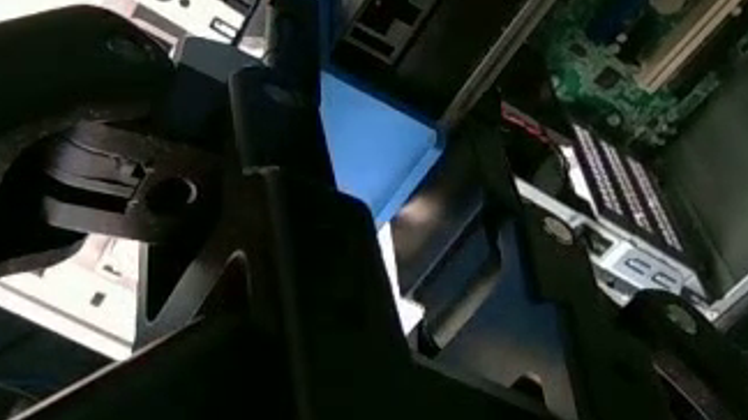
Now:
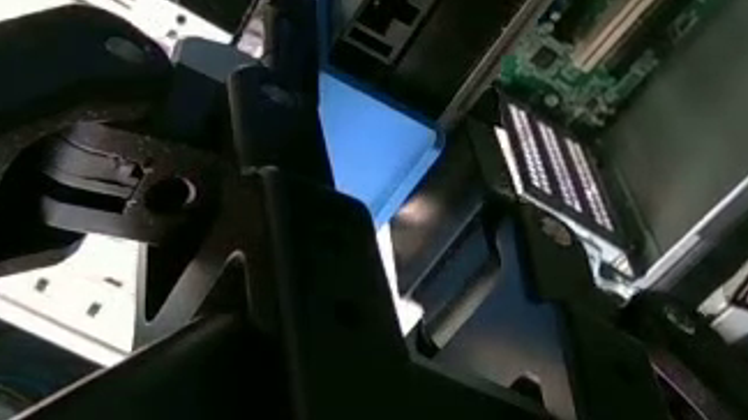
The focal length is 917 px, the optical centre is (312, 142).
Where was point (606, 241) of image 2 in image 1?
[678, 261]
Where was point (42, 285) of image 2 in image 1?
[98, 298]
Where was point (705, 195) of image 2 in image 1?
out of view
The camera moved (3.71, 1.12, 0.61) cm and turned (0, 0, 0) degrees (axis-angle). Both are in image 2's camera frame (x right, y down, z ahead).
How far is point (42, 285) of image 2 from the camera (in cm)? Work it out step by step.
Same point in image 1: (98, 298)
Lens distortion: small
Corrected for the turn = (98, 298) rotated by (0, 0, 0) degrees = (98, 298)
Parallax in x = 98 - 42 = 56 px
Pixels from centre = 98 - 312 = -214 px
Depth = (focal length * move right - pixels from centre * move ahead) / parallax = (917 * 3.71 - (-214) * 0.61) / 56 = (3402.07 - (-130.54)) / 56 = 3532.61 / 56 = 63.1 cm
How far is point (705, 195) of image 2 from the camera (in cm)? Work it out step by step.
Same point in image 1: out of view, so can't triangulate
Estimated depth: about 39.4 cm
